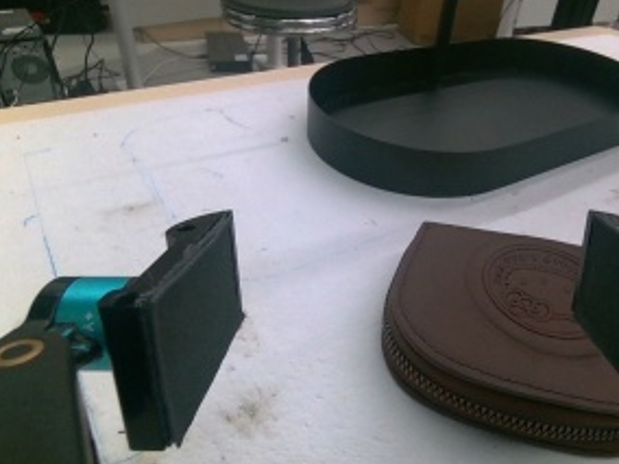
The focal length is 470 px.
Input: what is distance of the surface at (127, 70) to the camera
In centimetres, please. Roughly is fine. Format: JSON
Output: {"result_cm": 166}
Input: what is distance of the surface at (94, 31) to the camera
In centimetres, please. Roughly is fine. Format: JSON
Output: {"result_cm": 207}
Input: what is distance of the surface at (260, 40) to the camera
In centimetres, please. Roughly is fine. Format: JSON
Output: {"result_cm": 209}
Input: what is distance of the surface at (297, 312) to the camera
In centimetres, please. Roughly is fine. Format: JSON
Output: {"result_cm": 19}
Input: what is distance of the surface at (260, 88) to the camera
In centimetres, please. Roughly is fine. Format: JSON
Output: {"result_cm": 38}
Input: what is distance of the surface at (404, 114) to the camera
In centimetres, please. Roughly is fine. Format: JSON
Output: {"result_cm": 35}
